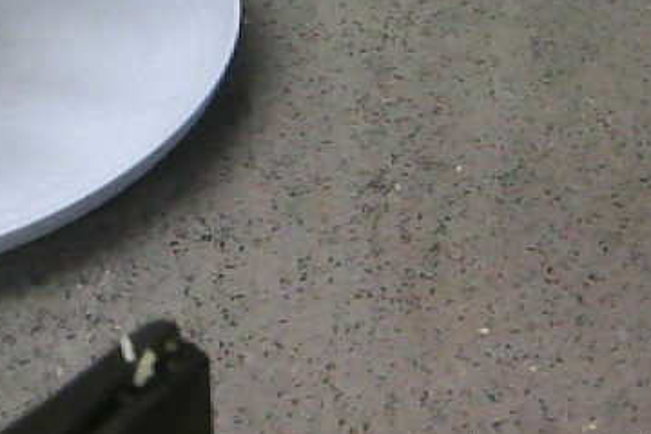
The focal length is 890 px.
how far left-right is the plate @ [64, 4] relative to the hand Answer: Left: 17.5 centimetres.
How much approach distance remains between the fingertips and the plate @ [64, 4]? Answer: About 28.1 centimetres.
